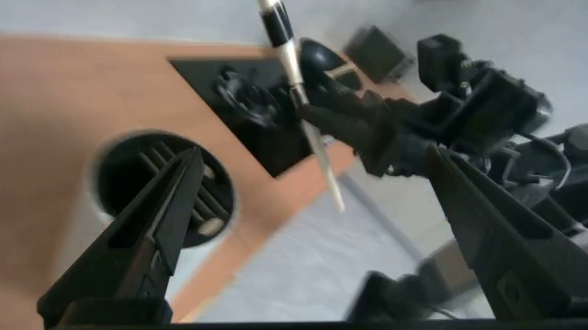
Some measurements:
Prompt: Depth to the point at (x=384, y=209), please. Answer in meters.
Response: 2.280 m.

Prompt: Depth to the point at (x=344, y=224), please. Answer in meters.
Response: 2.164 m.

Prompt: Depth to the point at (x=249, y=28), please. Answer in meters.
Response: 1.020 m.

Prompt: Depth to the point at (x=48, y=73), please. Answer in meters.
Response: 0.509 m.

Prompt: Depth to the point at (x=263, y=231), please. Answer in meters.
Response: 0.601 m.

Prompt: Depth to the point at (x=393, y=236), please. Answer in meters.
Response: 2.397 m.

